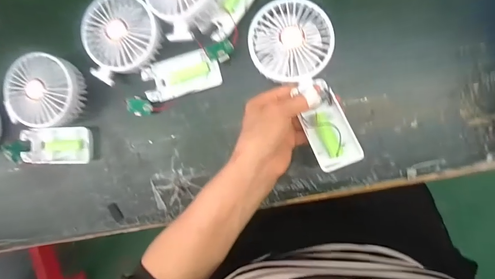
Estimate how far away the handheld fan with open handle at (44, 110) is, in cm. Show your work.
Edge pixels: (47, 53), (47, 164)
Actual size ≈ 13.5 cm
Size in the image = 164 - 53 = 111 px
Focal length ≈ 300 px
Depth = focal length × actual size / size in the image = 300 × 13.5 / 111 = 36.5 cm
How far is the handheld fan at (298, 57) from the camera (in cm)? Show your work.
Edge pixels: (281, 0), (325, 172)
Actual size ≈ 18.9 cm
Size in the image = √((325 - 281)² + (172 - 0)²) = 178 px
Depth = focal length × actual size / size in the image = 300 × 18.9 / 178 = 31.9 cm
